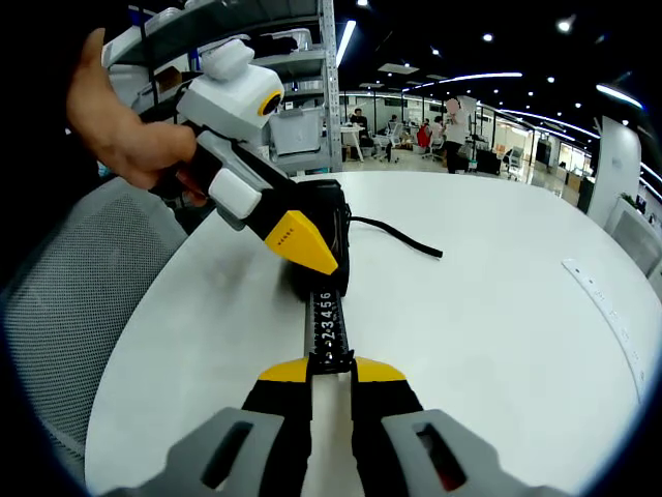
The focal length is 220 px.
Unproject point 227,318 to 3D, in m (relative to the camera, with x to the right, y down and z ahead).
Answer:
(-0.094, 0.054, 0.168)

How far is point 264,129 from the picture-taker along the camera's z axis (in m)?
1.055

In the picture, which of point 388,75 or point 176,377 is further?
point 388,75

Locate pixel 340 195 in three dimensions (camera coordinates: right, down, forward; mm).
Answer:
(4, -46, 162)

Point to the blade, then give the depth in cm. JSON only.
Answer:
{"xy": [325, 319], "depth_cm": 14.1}

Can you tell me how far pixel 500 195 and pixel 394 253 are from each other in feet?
1.383

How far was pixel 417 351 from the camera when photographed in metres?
0.136

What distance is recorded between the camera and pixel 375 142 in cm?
399.1

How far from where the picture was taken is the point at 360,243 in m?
0.254

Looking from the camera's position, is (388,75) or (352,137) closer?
(352,137)

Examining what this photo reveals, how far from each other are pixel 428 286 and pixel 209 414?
0.207 meters

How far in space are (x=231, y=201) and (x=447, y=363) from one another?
0.591 ft

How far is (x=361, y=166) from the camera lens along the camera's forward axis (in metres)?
3.701

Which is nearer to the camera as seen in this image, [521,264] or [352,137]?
[521,264]

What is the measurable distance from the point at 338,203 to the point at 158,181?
0.152 meters

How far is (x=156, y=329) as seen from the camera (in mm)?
150

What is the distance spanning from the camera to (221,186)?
12.0cm

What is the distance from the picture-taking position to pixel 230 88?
10.6 centimetres
